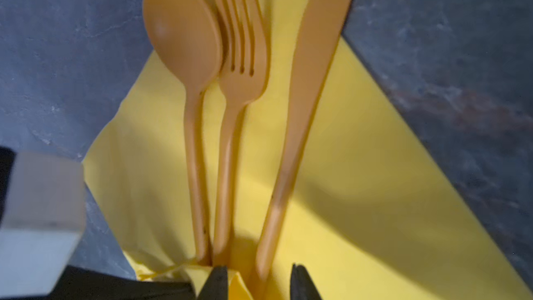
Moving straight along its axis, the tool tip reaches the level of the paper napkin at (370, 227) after 1.4 centimetres.
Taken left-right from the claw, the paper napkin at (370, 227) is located 4.4 centimetres right.
